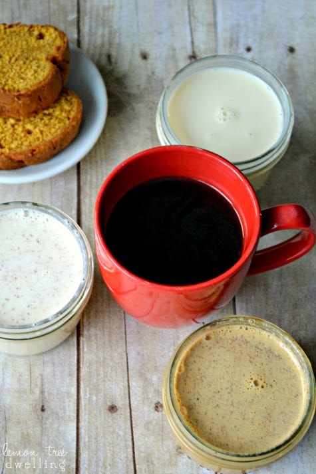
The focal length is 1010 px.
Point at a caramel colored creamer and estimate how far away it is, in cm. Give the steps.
Location: (241, 389)
Edges: (185, 352), (298, 427)
Size in pixels = √((298 - 185)² + (427 - 352)²) = 136 px
Real size ≈ 7.8 cm
Distance from the camera = focal length × real size / size in pixels = 1010 × 7.8 / 136 = 57.9 cm
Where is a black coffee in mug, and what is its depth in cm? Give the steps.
Location: (174, 231)
Edges: (104, 226), (242, 238)
Size in pixels = √((242 - 104)² + (238 - 226)²) = 139 px
Real size ≈ 7.8 cm
Distance from the camera = focal length × real size / size in pixels = 1010 × 7.8 / 139 = 56.7 cm
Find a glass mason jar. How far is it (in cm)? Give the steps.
Location: (238, 64)
Edges: (167, 84), (287, 143)
Size in pixels = √((287 - 167)² + (143 - 84)²) = 134 px
Real size ≈ 8.4 cm
Distance from the camera = focal length × real size / size in pixels = 1010 × 8.4 / 134 = 63.3 cm
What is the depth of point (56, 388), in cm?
60.0
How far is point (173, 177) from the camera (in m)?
0.586
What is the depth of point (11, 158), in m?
0.630
